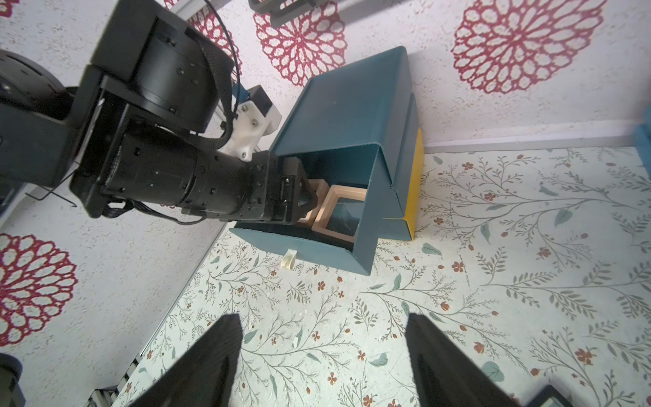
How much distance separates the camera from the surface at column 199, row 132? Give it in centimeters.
approx. 18.5 cm
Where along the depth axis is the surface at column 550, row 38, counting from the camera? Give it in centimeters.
approx. 32.9 cm
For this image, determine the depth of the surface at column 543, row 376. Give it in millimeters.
approx. 254 mm
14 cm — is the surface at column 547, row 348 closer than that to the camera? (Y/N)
N
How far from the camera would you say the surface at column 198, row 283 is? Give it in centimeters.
approx. 60.7 cm
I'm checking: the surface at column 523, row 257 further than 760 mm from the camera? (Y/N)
N
